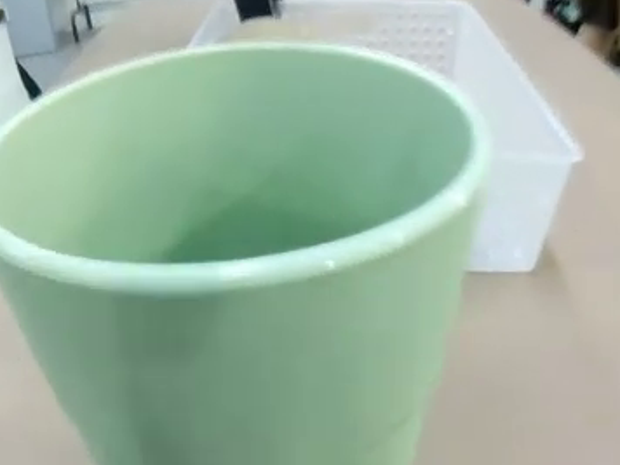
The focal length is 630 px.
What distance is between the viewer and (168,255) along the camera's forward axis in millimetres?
150

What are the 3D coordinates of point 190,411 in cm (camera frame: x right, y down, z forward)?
(-1.6, 2.4, 8.3)

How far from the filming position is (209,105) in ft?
0.454

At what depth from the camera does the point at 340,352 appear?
0.081m

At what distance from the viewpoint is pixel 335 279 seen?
0.241ft

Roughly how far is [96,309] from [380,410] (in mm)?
46

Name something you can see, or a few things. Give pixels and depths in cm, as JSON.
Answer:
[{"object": "mint cup", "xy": [234, 352], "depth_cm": 7.6}]

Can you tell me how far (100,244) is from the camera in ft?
0.438

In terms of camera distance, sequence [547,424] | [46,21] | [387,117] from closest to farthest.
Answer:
[387,117], [547,424], [46,21]

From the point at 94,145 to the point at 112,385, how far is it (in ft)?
0.203

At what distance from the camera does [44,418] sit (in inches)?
9.81

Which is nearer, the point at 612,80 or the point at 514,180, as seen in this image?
the point at 514,180

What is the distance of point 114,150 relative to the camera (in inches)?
5.17

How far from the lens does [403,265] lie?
0.078m

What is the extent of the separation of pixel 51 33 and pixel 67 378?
12.544 ft

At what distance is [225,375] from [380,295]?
22mm

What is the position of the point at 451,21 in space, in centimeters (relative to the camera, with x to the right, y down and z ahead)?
(12.0, -17.8, 50.6)
